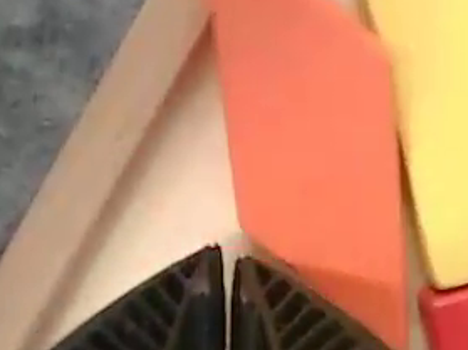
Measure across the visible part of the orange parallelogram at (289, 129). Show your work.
True size ≈ 2.6 cm
Endpoints: (228, 137), (395, 117)
Size in pixels = √((395 - 228)² + (137 - 117)²) = 168 px
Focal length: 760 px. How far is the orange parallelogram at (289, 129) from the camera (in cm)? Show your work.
Depth = focal length × true size / size in pixels = 760 × 2.6 / 168 = 11.8 cm
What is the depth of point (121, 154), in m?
0.12
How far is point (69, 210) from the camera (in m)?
0.12
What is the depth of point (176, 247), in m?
0.12
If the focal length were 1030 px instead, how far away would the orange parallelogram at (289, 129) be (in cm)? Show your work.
Depth = focal length × true size / size in pixels = 1030 × 2.6 / 168 = 15.9 cm
